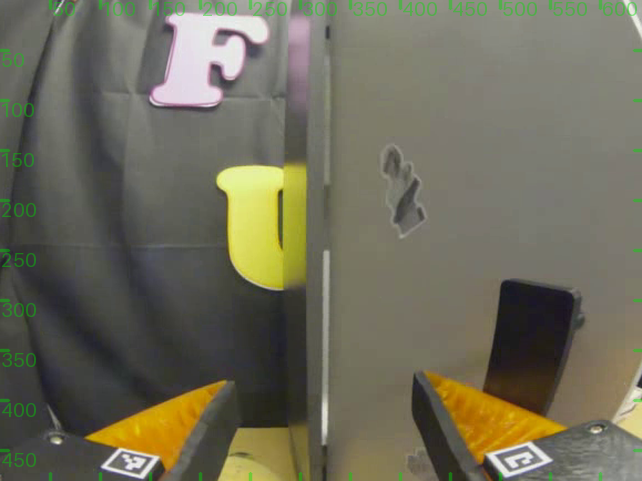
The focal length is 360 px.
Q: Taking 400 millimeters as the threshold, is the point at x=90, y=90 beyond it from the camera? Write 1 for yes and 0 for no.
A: 1
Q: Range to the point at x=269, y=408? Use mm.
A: approx. 799 millimeters
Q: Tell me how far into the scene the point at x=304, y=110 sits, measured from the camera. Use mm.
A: approx. 307 millimeters
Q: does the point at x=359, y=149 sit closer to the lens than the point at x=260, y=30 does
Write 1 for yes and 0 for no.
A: 1
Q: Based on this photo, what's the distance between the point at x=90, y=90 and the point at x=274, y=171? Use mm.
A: approx. 536 millimeters
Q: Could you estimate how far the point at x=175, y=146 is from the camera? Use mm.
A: approx. 749 millimeters
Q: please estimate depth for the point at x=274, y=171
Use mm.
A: approx. 814 millimeters
